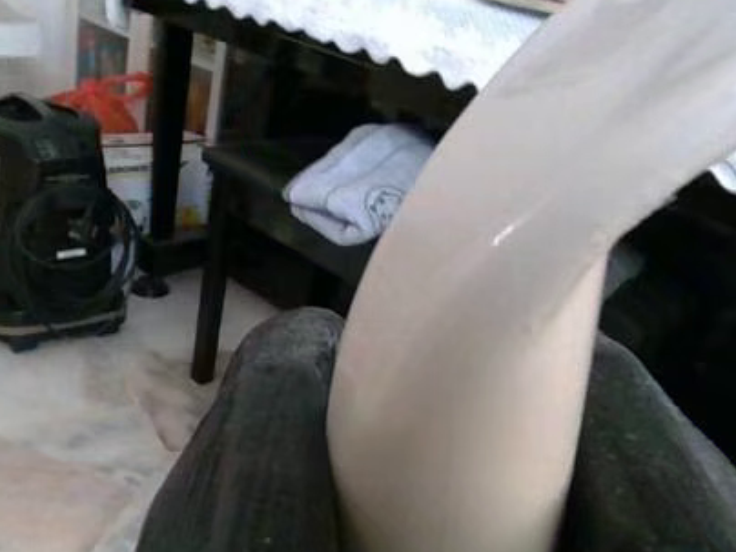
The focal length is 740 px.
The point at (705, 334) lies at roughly 901 millimeters from the camera.
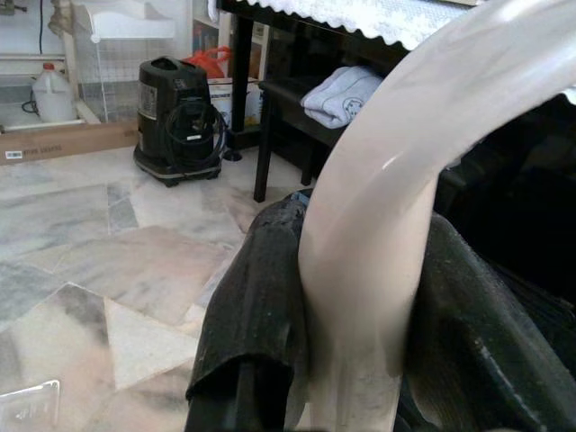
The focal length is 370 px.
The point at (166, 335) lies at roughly 839 millimeters from the camera.
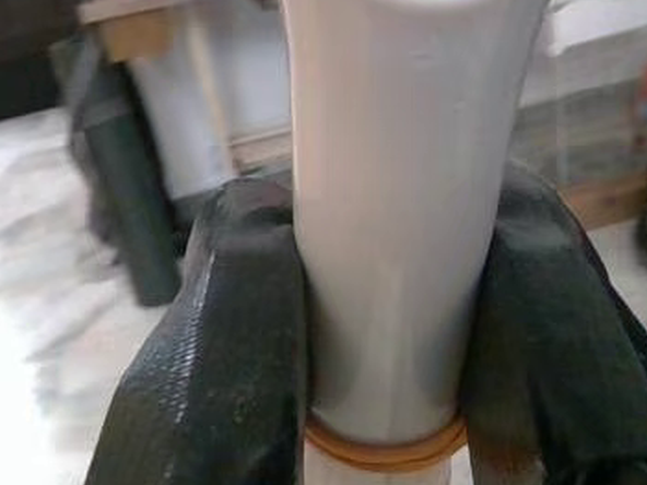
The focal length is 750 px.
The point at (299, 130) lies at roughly 71 millimeters from the camera.
